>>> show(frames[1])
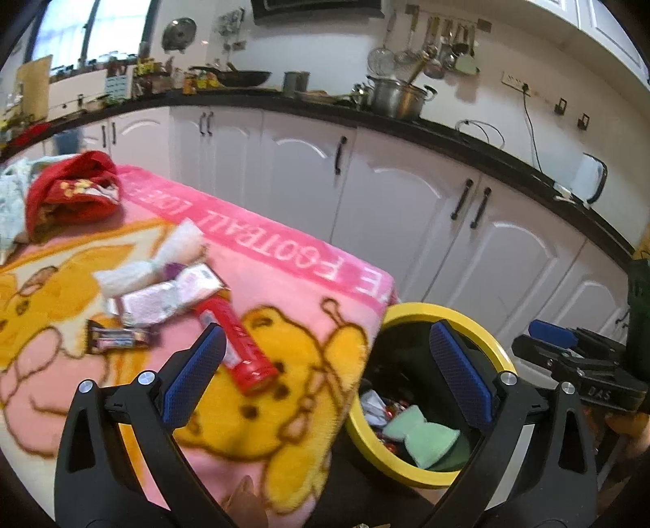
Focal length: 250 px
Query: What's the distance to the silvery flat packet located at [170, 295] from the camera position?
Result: The camera is 0.203 m from the silvery flat packet located at [170, 295].
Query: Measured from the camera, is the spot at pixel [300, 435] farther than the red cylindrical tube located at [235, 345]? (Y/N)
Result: N
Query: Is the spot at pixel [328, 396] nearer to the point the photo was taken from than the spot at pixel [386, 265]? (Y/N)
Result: Y
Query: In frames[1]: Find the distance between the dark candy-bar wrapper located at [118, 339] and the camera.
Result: The dark candy-bar wrapper located at [118, 339] sits about 0.155 m away.
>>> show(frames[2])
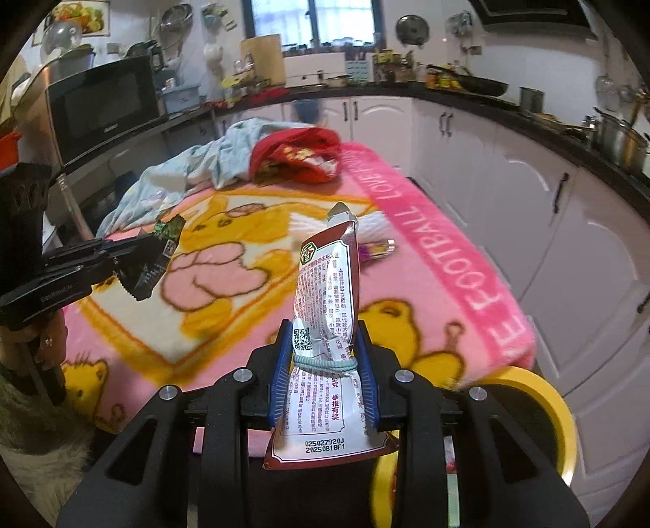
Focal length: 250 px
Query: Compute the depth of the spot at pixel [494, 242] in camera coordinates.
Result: About 0.823 m from the camera.
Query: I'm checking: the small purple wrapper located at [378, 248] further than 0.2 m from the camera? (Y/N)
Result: Y
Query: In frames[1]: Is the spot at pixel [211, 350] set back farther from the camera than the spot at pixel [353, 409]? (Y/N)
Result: N
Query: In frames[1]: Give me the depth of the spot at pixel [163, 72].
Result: About 1.183 m from the camera.
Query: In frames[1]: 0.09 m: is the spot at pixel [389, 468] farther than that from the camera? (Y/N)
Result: Y
